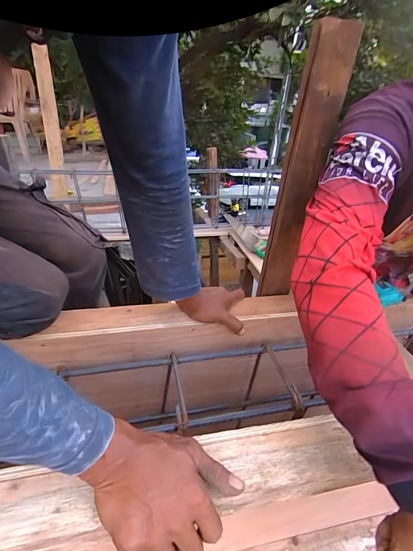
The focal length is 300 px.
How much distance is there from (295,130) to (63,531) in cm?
57.6

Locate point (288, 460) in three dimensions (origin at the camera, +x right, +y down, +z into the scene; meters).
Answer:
(0.090, 0.204, 0.337)

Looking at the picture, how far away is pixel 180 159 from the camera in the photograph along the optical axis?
0.386m

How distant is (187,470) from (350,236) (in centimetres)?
29.8

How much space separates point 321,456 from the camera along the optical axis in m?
0.345

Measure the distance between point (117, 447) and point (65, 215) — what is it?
1.379 ft

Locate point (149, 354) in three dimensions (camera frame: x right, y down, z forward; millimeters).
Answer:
(-101, 140, 541)

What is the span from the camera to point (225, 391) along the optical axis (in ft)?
2.252

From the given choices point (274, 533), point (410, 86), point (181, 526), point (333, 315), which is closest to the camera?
point (181, 526)

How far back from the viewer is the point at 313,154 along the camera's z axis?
507 mm

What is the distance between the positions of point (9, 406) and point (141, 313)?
31.1cm

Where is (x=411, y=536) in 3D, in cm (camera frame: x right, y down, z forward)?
(17.2, 21.9, 25.6)

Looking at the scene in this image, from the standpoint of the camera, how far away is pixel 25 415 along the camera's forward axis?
0.782 feet

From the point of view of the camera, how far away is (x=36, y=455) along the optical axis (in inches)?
9.75

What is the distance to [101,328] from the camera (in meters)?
0.510

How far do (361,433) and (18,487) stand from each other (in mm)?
330

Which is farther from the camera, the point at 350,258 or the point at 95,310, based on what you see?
the point at 95,310

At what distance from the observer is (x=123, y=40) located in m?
0.274

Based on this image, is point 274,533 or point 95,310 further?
point 274,533

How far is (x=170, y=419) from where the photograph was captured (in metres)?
0.618

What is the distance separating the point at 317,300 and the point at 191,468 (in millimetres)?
213

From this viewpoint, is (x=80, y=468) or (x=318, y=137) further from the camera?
(x=318, y=137)

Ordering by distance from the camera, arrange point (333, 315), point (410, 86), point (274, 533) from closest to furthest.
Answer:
point (333, 315)
point (410, 86)
point (274, 533)
